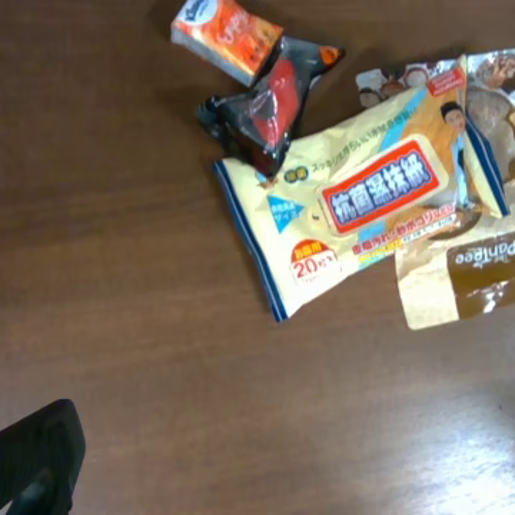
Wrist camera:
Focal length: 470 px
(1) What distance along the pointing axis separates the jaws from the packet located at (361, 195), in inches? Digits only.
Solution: 10.7
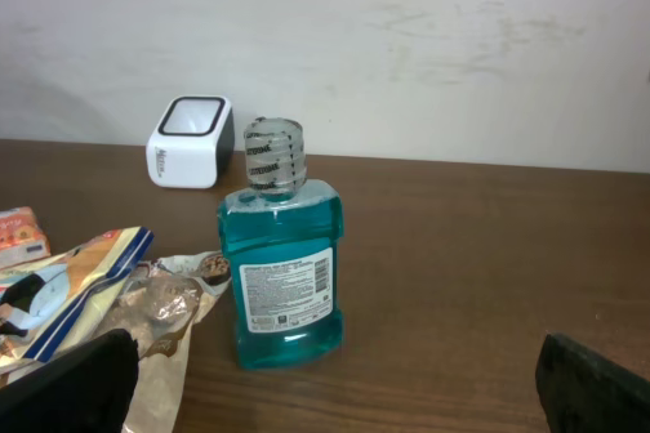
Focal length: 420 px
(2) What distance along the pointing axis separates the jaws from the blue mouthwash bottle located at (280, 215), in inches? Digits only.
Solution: 5.5
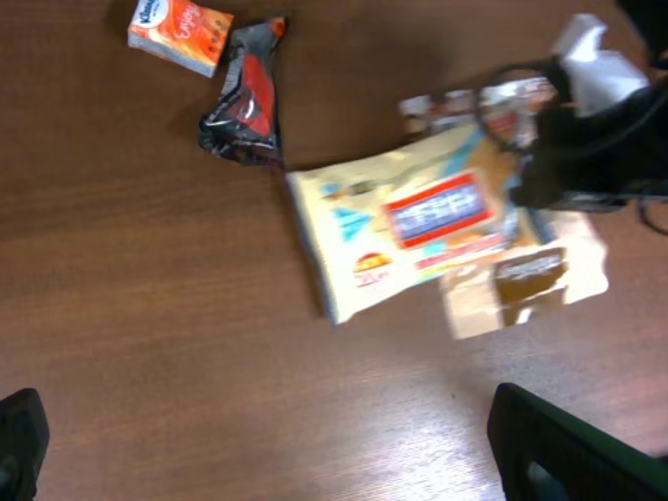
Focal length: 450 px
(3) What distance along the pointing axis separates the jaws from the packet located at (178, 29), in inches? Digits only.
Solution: 12.9
